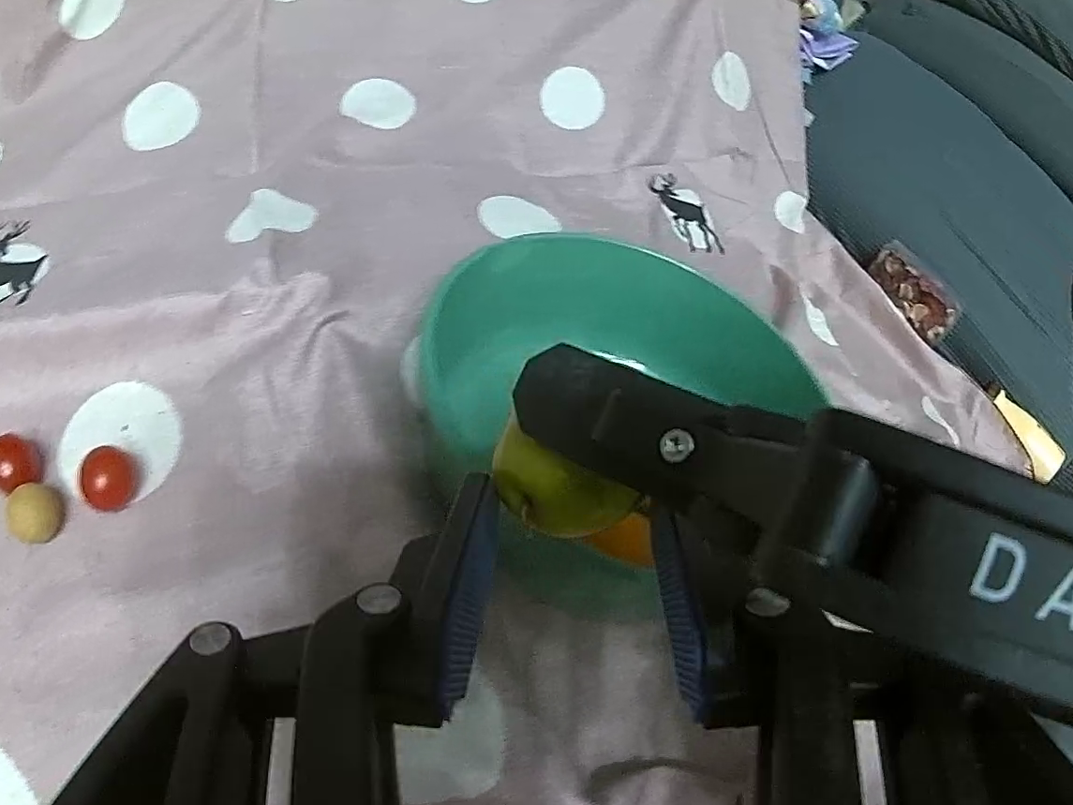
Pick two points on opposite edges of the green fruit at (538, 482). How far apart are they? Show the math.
Actual size ~ 2.8 cm
Edges: (494, 455), (609, 526)
Size in pixels = sqrt((609 - 494)**2 + (526 - 455)**2) = 135 px
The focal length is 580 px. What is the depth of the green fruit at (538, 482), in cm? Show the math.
Distance from the camera = focal length * actual size / size in pixels = 580 * 2.8 / 135 = 12.0 cm
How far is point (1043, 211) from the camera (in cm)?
59.9
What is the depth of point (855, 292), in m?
0.624
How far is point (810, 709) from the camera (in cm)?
5.3
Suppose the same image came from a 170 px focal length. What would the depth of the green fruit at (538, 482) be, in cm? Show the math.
Distance from the camera = focal length * actual size / size in pixels = 170 * 2.8 / 135 = 3.5 cm
